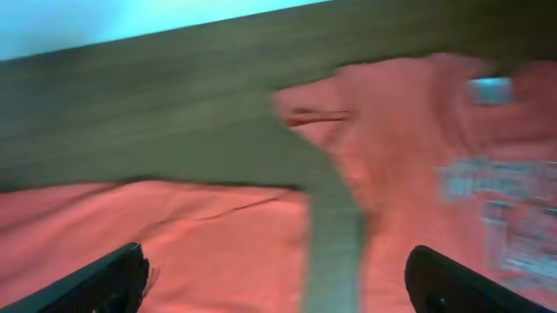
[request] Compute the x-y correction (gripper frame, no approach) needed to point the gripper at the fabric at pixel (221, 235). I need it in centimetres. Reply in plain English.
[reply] In the tool frame, pointing the fingers straight at the fabric at pixel (221, 235) calls for a shift of 6.5 cm to the left and 15.1 cm down.
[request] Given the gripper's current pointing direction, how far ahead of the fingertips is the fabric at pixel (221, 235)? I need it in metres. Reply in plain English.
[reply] Projected onto the approach axis, the distance from the fingertips to the fabric at pixel (221, 235) comes to 0.189 m.
